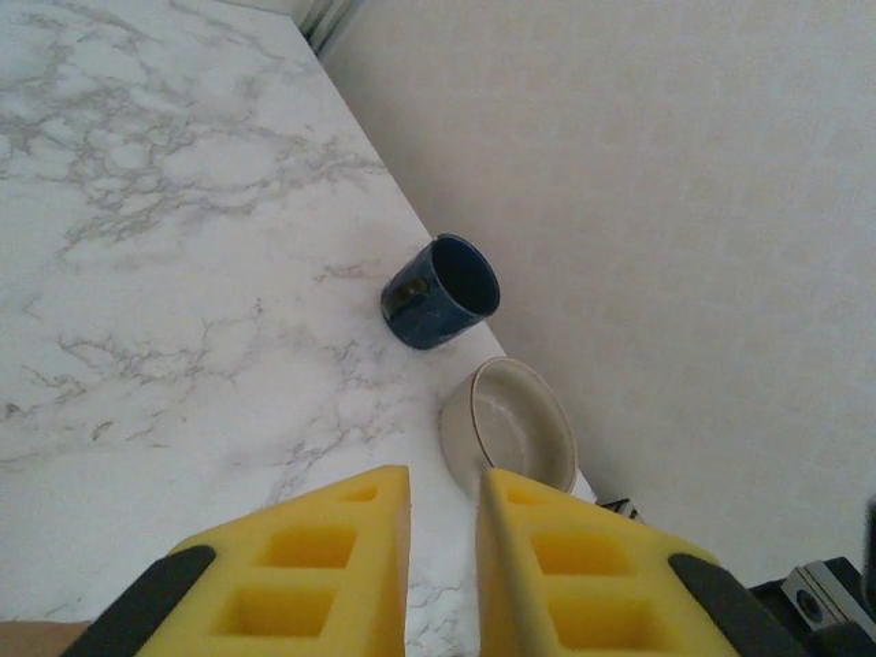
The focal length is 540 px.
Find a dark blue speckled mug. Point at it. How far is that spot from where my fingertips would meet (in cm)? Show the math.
Where the fingertips would meet: at (441, 493), depth ≈ 9.5 cm
Dark blue speckled mug: at (441, 292), depth ≈ 47.2 cm
Ahead = object depth - fingertip depth = 47.2 - 9.5 = 37.7 cm
Right of the fingertips ≈ 0.4 cm
Down from the fingertips ≈ -6.0 cm
Total distance = sqrt(ahead^2 + right^2 + down^2) = sqrt(37.7^2 + 0.4^2 + (-6.0)^2) = 38.2 cm
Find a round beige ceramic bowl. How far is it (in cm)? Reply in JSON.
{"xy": [509, 424], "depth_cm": 56.7}
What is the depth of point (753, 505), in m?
0.602
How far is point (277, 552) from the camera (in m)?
0.070
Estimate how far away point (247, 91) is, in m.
0.552
